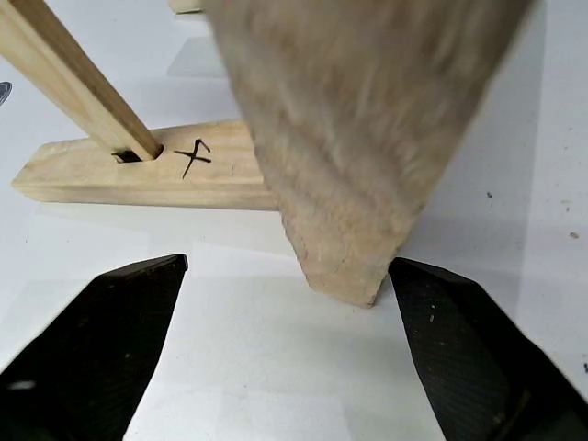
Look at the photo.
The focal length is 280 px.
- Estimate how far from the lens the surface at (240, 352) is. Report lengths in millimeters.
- 121 millimeters.
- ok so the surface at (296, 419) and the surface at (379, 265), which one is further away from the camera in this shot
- The surface at (296, 419).
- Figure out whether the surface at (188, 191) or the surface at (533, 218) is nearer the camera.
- The surface at (533, 218).
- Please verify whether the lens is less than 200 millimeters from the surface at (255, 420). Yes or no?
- Yes.
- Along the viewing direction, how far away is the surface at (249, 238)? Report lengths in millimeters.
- 142 millimeters.
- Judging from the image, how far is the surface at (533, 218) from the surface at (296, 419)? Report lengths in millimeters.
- 125 millimeters.
